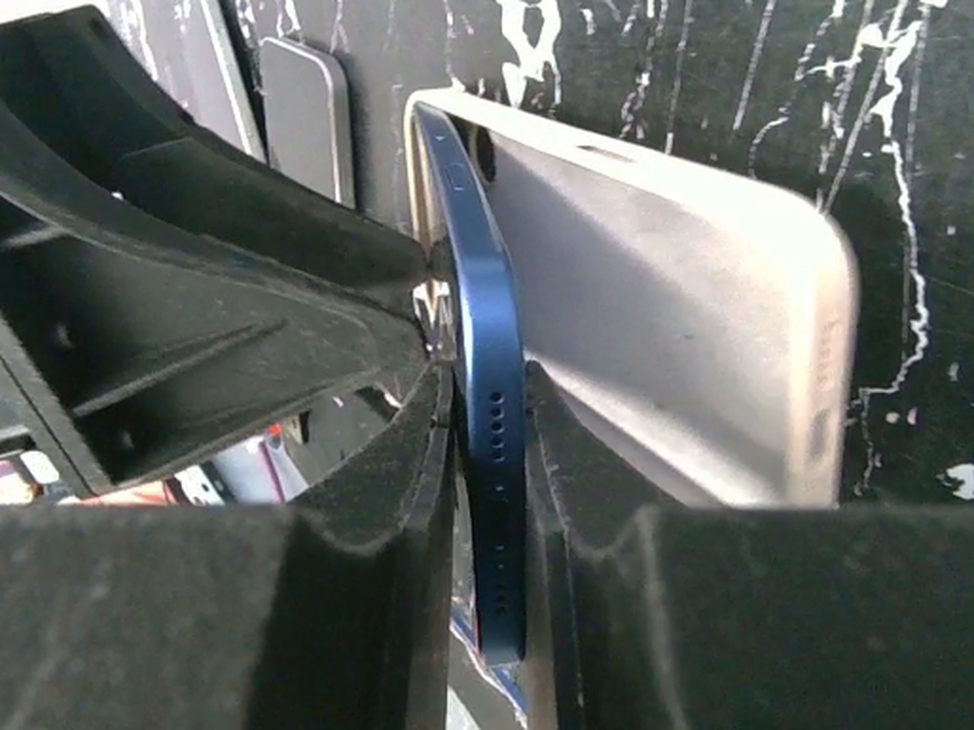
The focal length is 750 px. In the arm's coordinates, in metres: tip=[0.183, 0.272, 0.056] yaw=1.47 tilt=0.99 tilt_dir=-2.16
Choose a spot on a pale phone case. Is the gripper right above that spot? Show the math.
Pale phone case: pixel (686, 332)
Where the gripper would land: (636, 322)
Offset right in the image ≈ 0.015 m
Offset up in the image ≈ 0.004 m
Image right, in the arm's axes = (cos(yaw), sin(yaw)) = (cos(1.47), sin(1.47)) = (0.101, 0.995)
Image up, in the arm's axes = (-sin(yaw), cos(yaw)) = (-0.995, 0.101)
Move = offset right × image right + offset up × image up = 0.015 × (0.101, 0.995) + 0.004 × (-0.995, 0.101) = (-0.002, 0.015) m
Target = tip + move = (0.183, 0.272) + (-0.002, 0.015) = (0.181, 0.287) m
Length of the move = √((-0.002)² + 0.015²) = 0.015 m
Lined up (within 0.02 m)? 0.015 < 0.02, so yes
